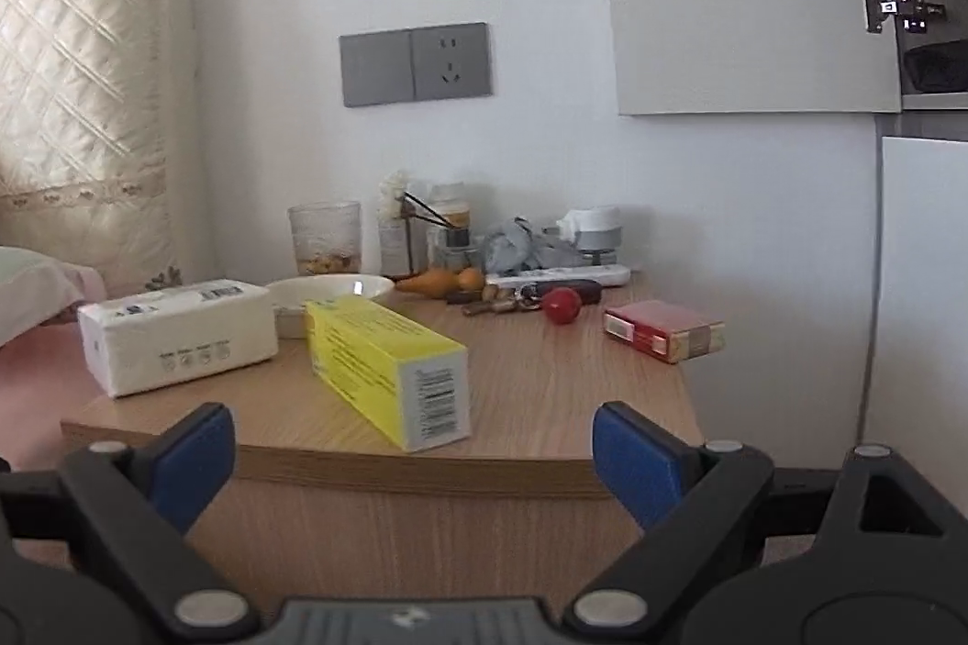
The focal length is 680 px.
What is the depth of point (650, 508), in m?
0.103
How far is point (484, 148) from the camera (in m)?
0.757
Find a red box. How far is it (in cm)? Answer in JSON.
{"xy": [669, 333], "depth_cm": 42.9}
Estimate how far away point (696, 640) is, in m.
0.049
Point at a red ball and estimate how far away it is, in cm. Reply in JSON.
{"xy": [562, 305], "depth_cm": 54.2}
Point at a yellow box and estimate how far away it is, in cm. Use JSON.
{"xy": [404, 375], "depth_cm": 33.3}
